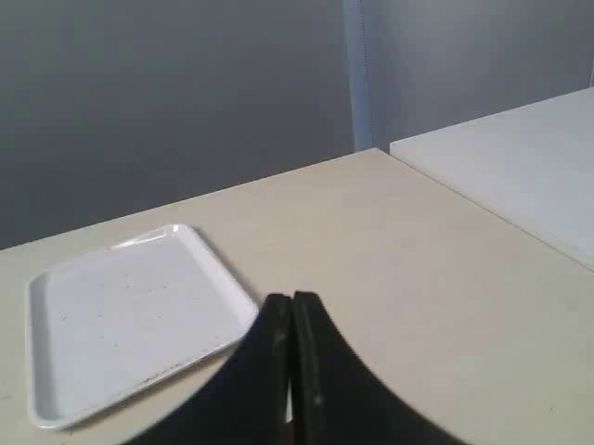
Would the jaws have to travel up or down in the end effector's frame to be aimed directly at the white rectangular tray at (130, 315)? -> Down
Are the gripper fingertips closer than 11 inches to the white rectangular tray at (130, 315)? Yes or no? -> No
